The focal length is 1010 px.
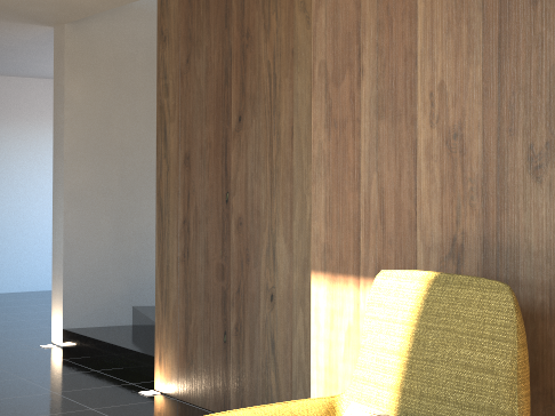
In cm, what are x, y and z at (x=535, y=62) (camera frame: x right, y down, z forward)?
(77, -44, 308)

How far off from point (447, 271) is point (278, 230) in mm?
2229

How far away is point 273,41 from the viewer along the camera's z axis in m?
5.56

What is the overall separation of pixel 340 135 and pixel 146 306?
512 centimetres

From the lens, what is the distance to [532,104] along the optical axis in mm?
3089

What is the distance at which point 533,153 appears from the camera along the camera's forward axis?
309 cm

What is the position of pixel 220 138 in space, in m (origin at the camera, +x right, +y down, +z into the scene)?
(-0.34, -0.41, 6.00)

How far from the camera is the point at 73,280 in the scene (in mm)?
8417

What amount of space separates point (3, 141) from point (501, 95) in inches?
398

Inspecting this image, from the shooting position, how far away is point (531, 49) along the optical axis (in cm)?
309

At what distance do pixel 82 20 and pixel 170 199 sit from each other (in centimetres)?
262

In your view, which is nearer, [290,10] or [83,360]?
[290,10]

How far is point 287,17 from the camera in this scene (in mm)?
5454

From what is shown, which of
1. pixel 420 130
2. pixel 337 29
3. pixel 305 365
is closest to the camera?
pixel 420 130

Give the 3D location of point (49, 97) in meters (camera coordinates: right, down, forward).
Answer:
(-2.91, -1.41, 12.75)

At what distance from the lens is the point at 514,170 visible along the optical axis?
124 inches

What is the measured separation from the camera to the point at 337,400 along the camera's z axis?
333 cm

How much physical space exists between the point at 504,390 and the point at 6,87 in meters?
10.6

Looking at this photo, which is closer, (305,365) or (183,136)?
(305,365)

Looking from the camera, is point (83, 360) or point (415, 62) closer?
point (415, 62)

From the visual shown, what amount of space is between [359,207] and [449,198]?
1.50ft

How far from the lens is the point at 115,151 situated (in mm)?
8564

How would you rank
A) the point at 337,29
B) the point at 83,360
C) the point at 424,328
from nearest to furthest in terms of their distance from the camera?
the point at 424,328, the point at 337,29, the point at 83,360
